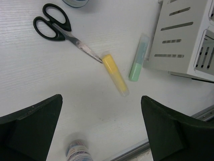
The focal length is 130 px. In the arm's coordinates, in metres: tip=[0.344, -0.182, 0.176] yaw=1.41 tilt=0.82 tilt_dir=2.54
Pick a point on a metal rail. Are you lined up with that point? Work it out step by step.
Metal rail: pixel (133, 149)
Going straight down, the gripper lands at: (73, 79)
Error right in the picture ~ 0.175 m
Error up in the picture ~ -0.226 m
Picture right, in the arm's axes = (cos(yaw), sin(yaw)) = (cos(1.41), sin(1.41)) = (0.160, 0.987)
Picture up, in the arm's axes = (-sin(yaw), cos(yaw)) = (-0.987, 0.160)
Move = error right * picture right + error up * picture up = 0.175 * (0.160, 0.987) + (-0.226) * (-0.987, 0.160) = (0.251, 0.137) m
Target = tip + move = (0.344, -0.182) + (0.251, 0.137) = (0.595, -0.045) m
Distance to move = sqrt(0.251**2 + 0.137**2) = 0.286 m
Lined up (within 0.02 m)? 0.286 >= 0.02, so no
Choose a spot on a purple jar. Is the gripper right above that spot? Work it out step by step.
Purple jar: pixel (77, 152)
Going straight down, the gripper lands at: (73, 79)
Error right in the picture ~ -0.005 m (measured in the arm's xy plane; from this camera angle, the point appears right of the landing spot)
Error up in the picture ~ -0.155 m
Picture right, in the arm's axes = (cos(yaw), sin(yaw)) = (cos(1.41), sin(1.41)) = (0.160, 0.987)
Picture up, in the arm's axes = (-sin(yaw), cos(yaw)) = (-0.987, 0.160)
Move = error right * picture right + error up * picture up = -0.005 * (0.160, 0.987) + (-0.155) * (-0.987, 0.160) = (0.152, -0.030) m
Target = tip + move = (0.344, -0.182) + (0.152, -0.030) = (0.496, -0.212) m
Distance to move = sqrt(0.152**2 + (-0.030)**2) = 0.155 m
Lined up (within 0.02 m)? 0.155 >= 0.02, so no
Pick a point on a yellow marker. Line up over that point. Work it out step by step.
Yellow marker: pixel (115, 74)
Going straight down, the gripper lands at: (73, 79)
Error right in the picture ~ 0.093 m
Error up in the picture ~ 0.009 m
Picture right, in the arm's axes = (cos(yaw), sin(yaw)) = (cos(1.41), sin(1.41)) = (0.160, 0.987)
Picture up, in the arm's axes = (-sin(yaw), cos(yaw)) = (-0.987, 0.160)
Move = error right * picture right + error up * picture up = 0.093 * (0.160, 0.987) + 0.009 * (-0.987, 0.160) = (0.006, 0.093) m
Target = tip + move = (0.344, -0.182) + (0.006, 0.093) = (0.350, -0.089) m
Distance to move = sqrt(0.006**2 + 0.093**2) = 0.093 m
Lined up to begin with (within 0.02 m)? 0.093 >= 0.02, so no
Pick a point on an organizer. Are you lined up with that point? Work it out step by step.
Organizer: pixel (180, 36)
Going straight down, the gripper lands at: (73, 79)
Error right in the picture ~ 0.192 m
Error up in the picture ~ 0.090 m
Picture right, in the arm's axes = (cos(yaw), sin(yaw)) = (cos(1.41), sin(1.41)) = (0.160, 0.987)
Picture up, in the arm's axes = (-sin(yaw), cos(yaw)) = (-0.987, 0.160)
Move = error right * picture right + error up * picture up = 0.192 * (0.160, 0.987) + 0.090 * (-0.987, 0.160) = (-0.058, 0.204) m
Target = tip + move = (0.344, -0.182) + (-0.058, 0.204) = (0.286, 0.022) m
Distance to move = sqrt((-0.058)**2 + 0.204**2) = 0.212 m
Lined up (within 0.02 m)? 0.212 >= 0.02, so no
